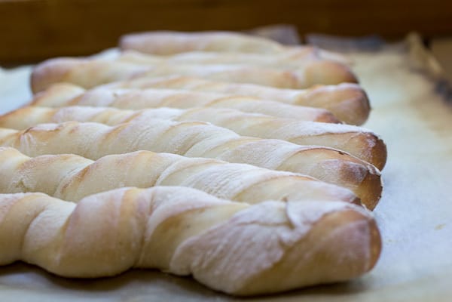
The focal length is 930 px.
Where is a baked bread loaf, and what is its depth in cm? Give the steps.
Position in the image: (266, 127)
Edges: (7, 115), (383, 146)
Size in the image = √((383 − 7)² + (146 − 115)²) = 377 px
Real size ≈ 24.0 cm
Depth = focal length × real size / size in the image = 930 × 24.0 / 377 = 59.2 cm
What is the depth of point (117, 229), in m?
0.51
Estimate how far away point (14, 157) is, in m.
0.59
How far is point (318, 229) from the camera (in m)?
0.48
